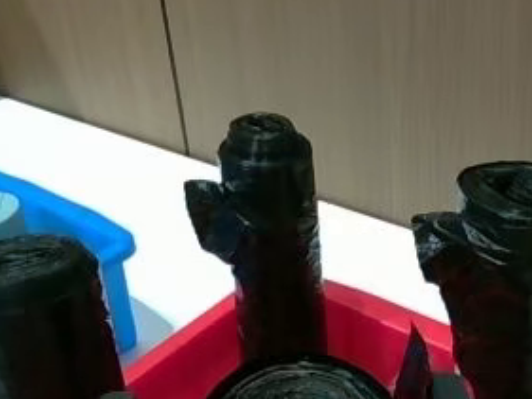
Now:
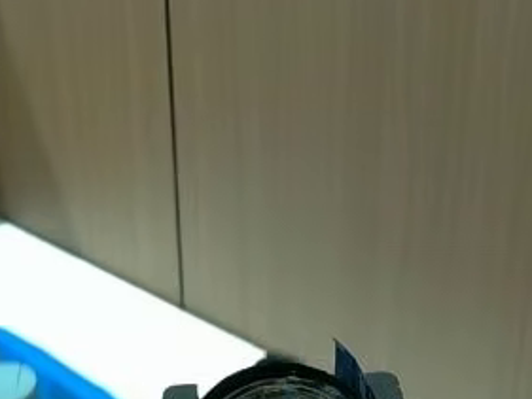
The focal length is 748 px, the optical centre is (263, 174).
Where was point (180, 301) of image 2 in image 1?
[185, 150]
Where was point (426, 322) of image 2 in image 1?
[440, 120]
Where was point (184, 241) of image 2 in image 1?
[181, 81]
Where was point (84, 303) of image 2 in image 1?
[86, 160]
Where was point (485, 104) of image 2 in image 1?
out of view
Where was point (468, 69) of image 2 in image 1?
out of view
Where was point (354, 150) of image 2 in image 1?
out of view
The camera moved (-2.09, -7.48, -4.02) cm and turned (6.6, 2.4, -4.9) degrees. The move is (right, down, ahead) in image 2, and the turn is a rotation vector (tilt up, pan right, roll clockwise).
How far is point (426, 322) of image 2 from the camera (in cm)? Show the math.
Same point in image 1: (440, 120)
Lens distortion: small
With the camera's turn undone = (440, 120) rotated by (-6.6, -2.4, 4.9) degrees = (407, 220)
Disparity in y = 220 - 322 = -102 px
Pixels from centre = 220 - 174 = 46 px
Depth = (focal length · move down - pixels from centre · move ahead) / disparity = (748 · (-7.48) - 46 · (-4.02)) / (-102) = (-5595.04 - (-184.92)) / (-102) = -5410.12 / (-102) = 53.0 cm
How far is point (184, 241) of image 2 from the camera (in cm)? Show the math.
Same point in image 1: (181, 81)
Lens distortion: small
With the camera's turn undone = (181, 81) rotated by (-6.6, -2.4, 4.9) degrees = (154, 159)
Disparity in y = 159 - 241 = -82 px
Pixels from centre = 159 - 174 = -15 px
Depth = (focal length · move down - pixels from centre · move ahead) / disparity = (748 · (-7.48) - (-15) · (-4.02)) / (-82) = (-5595.04 - 60.3) / (-82) = -5655.34 / (-82) = 69.0 cm
